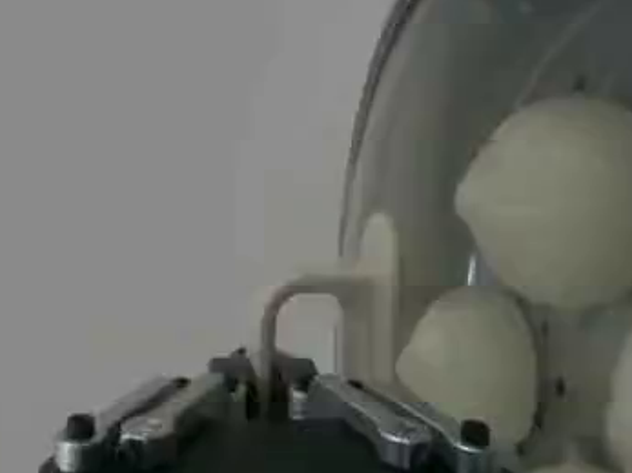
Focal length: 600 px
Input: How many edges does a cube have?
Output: 12 edges
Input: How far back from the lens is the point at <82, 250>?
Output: 51 cm
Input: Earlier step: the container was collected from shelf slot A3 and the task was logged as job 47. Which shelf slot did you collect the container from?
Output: Slot A3
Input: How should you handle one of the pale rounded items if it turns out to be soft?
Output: Grip it gently, without squeezing.
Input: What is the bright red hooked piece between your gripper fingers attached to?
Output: The hooked piece isn't bright red; it is white or cream, and it joins a flat upright piece by the container's rim.
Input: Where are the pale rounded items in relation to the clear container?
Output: They are inside the clear container.
